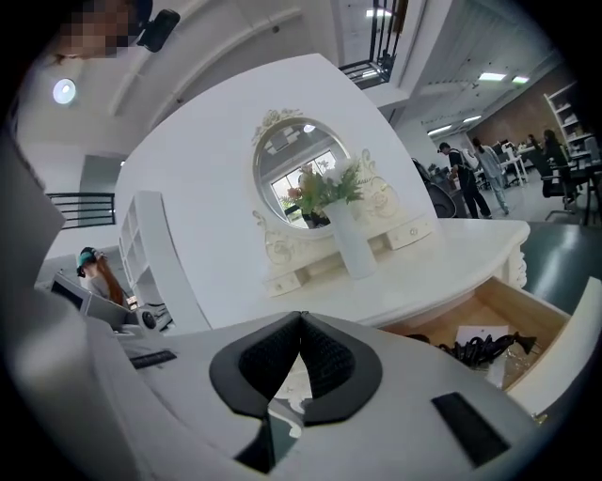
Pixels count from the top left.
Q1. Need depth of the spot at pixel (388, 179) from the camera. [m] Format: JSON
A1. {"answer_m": 0.524}

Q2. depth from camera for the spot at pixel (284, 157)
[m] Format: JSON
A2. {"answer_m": 0.639}

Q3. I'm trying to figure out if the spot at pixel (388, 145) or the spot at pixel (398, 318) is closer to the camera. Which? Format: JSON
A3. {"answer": "spot at pixel (398, 318)"}

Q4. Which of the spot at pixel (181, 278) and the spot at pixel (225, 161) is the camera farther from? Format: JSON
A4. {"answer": "spot at pixel (181, 278)"}

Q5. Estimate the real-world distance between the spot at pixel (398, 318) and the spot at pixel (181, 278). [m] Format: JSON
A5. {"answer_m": 1.340}

